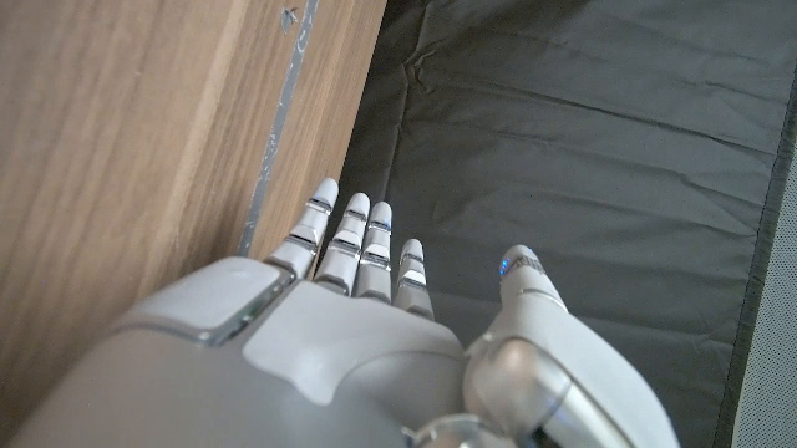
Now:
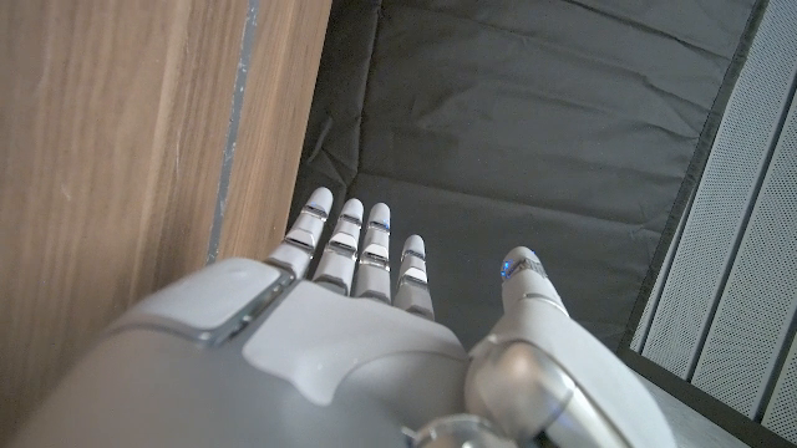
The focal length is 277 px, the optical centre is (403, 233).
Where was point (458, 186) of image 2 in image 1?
[484, 293]
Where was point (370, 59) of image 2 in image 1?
[390, 167]
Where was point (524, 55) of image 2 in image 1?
[547, 159]
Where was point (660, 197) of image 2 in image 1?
[723, 302]
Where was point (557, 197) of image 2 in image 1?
[598, 304]
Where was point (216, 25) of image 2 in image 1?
[219, 203]
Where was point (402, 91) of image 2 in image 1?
[422, 197]
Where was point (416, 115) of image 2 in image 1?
[436, 220]
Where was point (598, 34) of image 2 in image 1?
[623, 136]
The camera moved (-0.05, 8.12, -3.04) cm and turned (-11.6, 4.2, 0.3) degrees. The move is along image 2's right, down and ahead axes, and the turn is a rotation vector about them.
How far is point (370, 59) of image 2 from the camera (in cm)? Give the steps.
Same point in image 1: (390, 167)
Lens distortion: small, but non-square pixels can throw off triangulation
Estimated depth ≈ 49.9 cm
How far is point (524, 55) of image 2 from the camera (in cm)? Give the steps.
Same point in image 1: (547, 159)
Lens distortion: small, but non-square pixels can throw off triangulation
Estimated depth ≈ 52.3 cm
